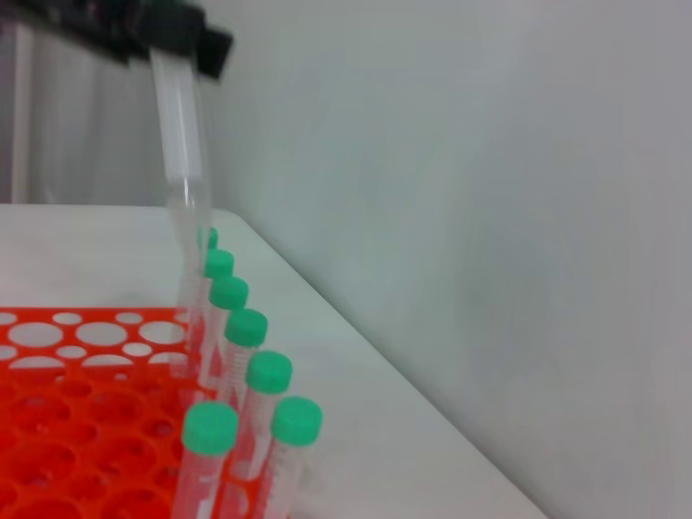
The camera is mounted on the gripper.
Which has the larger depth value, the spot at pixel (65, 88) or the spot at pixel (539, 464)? The spot at pixel (65, 88) is the more distant one.
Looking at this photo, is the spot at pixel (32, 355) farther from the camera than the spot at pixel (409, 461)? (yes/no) No.
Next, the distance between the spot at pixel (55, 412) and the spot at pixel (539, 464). roughly 29.9 cm
